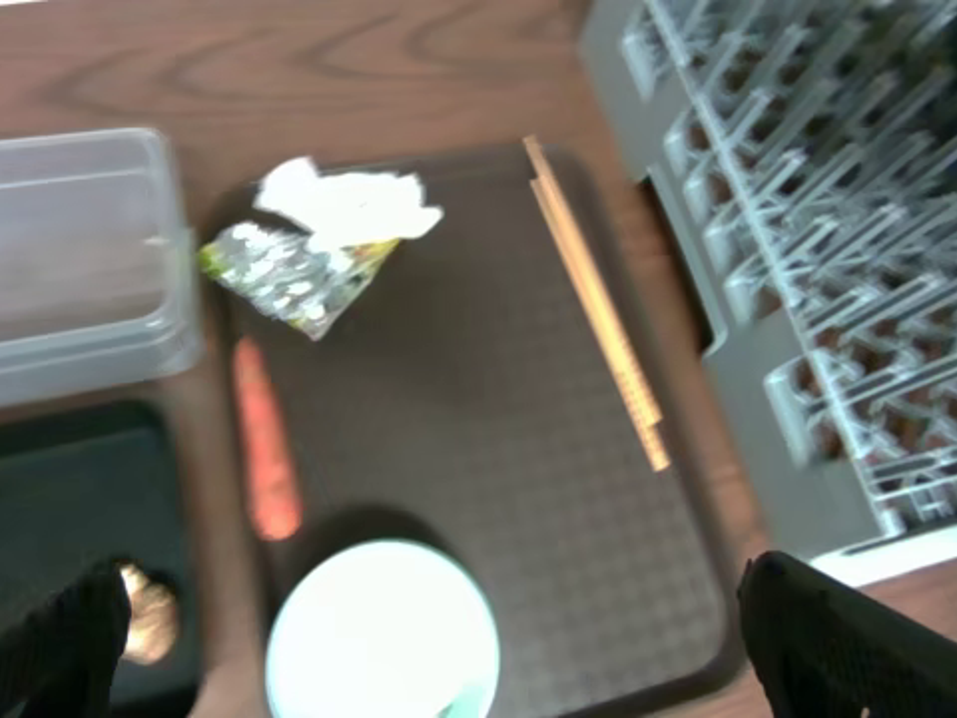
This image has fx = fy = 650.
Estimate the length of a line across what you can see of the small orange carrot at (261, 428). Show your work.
True size ≈ 13.5 cm
Endpoints: (246, 337), (280, 540)
Size in pixels = √((280 − 246)² + (540 − 337)²) = 206 px
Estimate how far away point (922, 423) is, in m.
0.459
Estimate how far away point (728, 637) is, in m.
0.409
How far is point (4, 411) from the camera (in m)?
0.411
